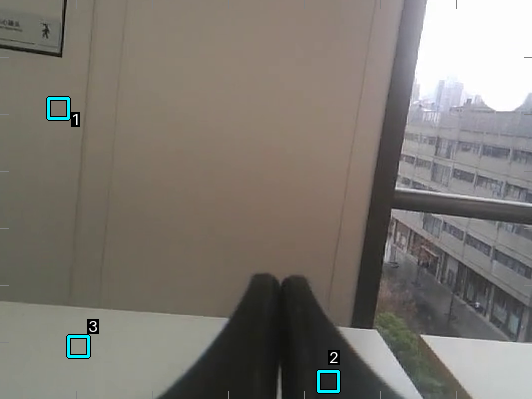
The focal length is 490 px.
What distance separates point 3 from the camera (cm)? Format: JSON {"answer_cm": 62.1}
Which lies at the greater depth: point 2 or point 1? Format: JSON {"answer": "point 1"}
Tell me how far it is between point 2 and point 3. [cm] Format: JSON {"answer_cm": 61.5}
